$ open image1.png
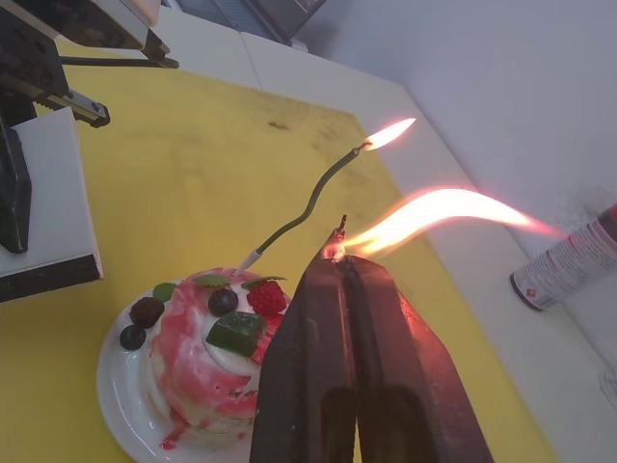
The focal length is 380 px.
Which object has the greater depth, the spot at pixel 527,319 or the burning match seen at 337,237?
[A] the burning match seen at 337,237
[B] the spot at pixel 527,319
[B]
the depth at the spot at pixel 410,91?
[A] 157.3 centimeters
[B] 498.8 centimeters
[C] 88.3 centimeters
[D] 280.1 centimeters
[C]
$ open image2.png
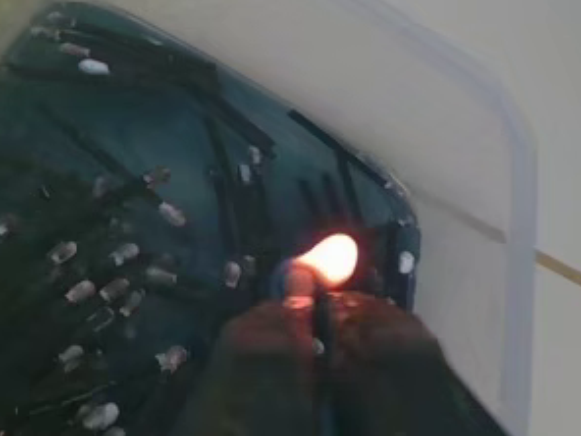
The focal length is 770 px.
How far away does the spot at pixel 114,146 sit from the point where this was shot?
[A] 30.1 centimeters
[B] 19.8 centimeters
[B]
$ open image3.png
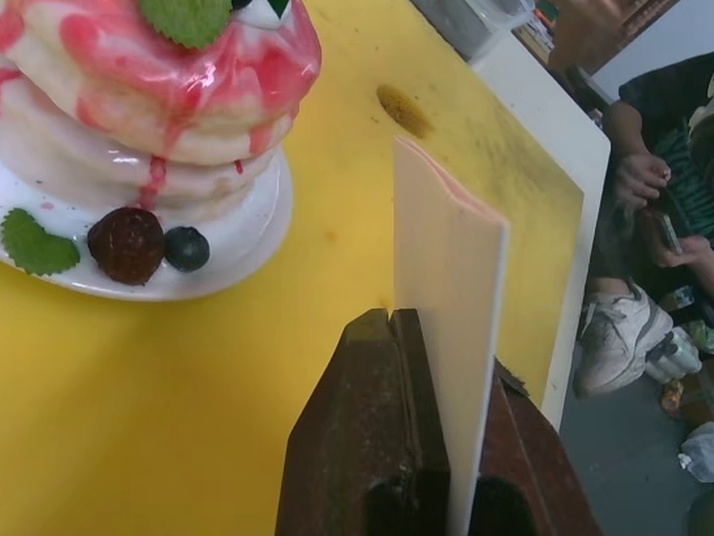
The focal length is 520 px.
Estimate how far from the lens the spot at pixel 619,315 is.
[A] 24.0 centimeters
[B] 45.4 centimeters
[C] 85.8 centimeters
[C]
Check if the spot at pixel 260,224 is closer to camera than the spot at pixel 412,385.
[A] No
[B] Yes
[A]
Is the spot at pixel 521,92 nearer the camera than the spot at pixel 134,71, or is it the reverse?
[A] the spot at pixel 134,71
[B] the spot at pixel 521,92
[A]
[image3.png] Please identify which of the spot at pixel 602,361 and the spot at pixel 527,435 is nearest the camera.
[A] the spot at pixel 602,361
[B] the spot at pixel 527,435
[B]
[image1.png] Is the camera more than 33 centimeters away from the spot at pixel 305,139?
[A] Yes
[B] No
[A]
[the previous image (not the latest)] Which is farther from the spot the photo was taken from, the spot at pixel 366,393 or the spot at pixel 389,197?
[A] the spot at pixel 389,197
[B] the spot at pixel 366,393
[A]
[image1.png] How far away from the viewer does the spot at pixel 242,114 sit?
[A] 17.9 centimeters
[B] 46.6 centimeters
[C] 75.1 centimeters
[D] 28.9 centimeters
[B]
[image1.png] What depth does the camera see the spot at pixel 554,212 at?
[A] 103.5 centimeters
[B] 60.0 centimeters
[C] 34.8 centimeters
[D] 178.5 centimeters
[B]
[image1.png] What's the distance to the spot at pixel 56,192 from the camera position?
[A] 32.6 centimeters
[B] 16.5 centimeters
[B]
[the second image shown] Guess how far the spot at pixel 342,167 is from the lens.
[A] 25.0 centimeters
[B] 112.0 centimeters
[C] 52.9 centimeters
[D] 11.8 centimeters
[A]
